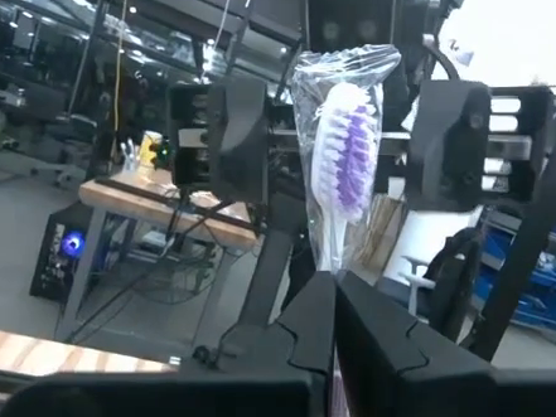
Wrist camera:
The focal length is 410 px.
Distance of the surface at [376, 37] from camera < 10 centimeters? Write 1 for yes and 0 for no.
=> 0
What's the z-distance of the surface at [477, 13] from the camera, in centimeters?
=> 388.4 centimeters
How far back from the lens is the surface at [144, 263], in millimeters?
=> 2700 millimeters
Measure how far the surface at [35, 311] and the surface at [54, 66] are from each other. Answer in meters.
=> 2.753 meters
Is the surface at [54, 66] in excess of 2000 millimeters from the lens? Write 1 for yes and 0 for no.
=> 1
